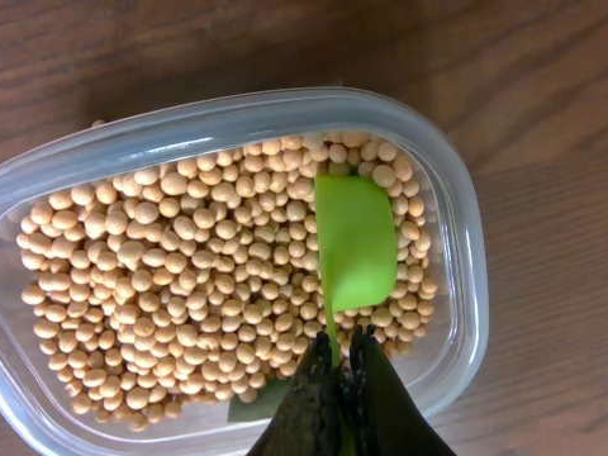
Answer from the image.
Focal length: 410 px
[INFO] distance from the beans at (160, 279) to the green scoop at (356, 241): 7 centimetres.
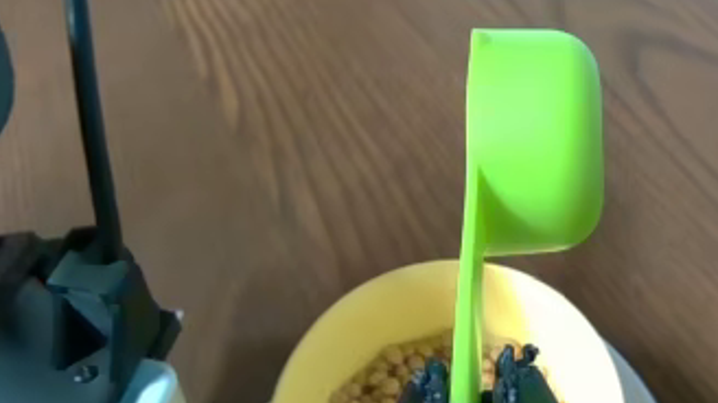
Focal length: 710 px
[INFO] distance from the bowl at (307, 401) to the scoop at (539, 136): 18 centimetres.
